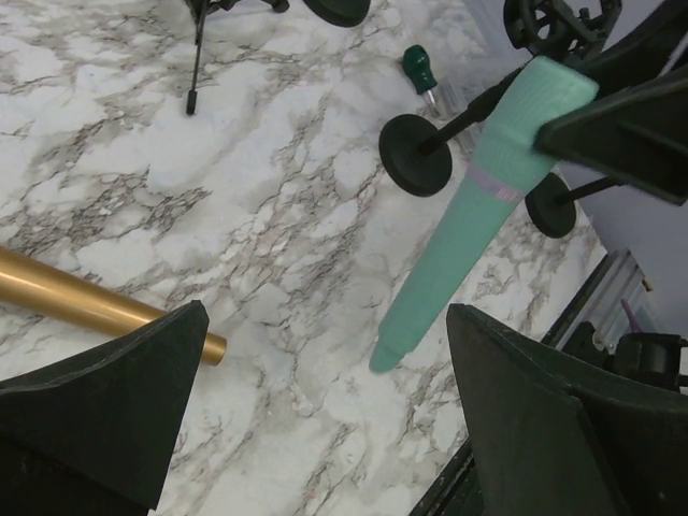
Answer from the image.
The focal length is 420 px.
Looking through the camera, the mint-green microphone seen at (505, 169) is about twenty-two centimetres away.
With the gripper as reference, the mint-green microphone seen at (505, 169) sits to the right.
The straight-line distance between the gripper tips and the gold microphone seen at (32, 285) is twenty-five centimetres.
